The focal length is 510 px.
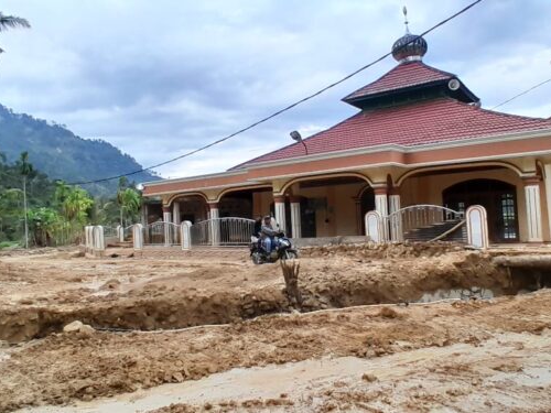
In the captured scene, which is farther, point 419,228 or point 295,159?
point 295,159

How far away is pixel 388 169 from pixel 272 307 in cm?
909

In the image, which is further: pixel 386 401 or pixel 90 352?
pixel 90 352

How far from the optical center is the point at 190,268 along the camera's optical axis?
13.2 m

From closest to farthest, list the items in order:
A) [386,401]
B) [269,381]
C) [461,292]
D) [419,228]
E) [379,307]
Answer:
[386,401], [269,381], [379,307], [461,292], [419,228]

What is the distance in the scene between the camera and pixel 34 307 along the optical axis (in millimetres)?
7265

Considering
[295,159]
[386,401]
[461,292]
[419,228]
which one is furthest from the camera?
[295,159]

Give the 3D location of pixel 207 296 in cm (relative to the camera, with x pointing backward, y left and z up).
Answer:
(-781, 104, -138)

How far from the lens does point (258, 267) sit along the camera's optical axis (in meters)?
10.4

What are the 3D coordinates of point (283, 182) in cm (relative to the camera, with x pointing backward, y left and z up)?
(-1836, -30, 88)

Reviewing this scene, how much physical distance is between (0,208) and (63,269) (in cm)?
2605

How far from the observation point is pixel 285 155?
780 inches

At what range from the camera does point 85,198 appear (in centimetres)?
3772

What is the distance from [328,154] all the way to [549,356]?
11.8 meters

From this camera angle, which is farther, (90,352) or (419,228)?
(419,228)

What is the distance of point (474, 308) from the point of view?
25.3 ft

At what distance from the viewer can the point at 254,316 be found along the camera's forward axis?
7858 millimetres

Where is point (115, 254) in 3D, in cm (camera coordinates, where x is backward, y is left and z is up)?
(-2074, 650, -196)

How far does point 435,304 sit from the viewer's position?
27.0 feet

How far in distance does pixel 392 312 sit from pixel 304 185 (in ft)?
43.0

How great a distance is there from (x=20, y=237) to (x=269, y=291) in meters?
42.4

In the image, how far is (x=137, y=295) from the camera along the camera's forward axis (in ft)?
26.5

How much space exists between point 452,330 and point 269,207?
1626cm
